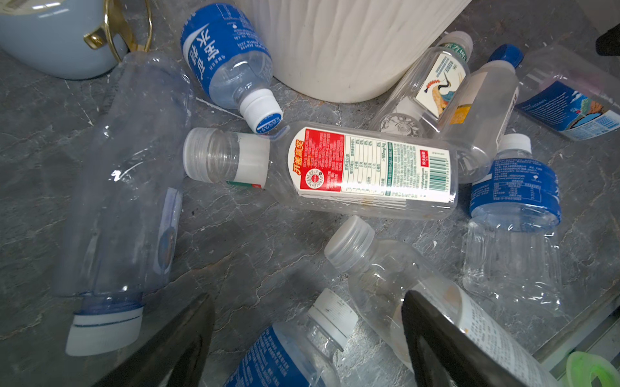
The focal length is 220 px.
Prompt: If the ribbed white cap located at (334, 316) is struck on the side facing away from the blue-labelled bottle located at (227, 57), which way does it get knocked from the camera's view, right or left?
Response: left

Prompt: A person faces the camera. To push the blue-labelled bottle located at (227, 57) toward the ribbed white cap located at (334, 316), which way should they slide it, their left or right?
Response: left

